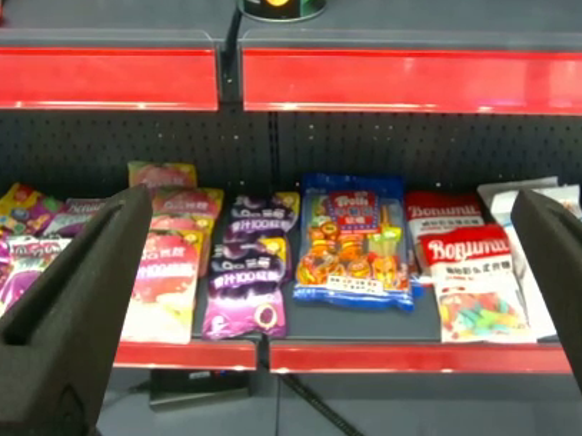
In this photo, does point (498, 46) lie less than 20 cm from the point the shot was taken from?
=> No
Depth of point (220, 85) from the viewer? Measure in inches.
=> 12 in
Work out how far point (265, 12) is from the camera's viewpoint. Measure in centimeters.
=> 32 cm
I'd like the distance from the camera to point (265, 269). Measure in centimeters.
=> 64 cm
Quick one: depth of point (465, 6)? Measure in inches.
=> 13 in
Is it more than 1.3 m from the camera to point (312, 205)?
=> No
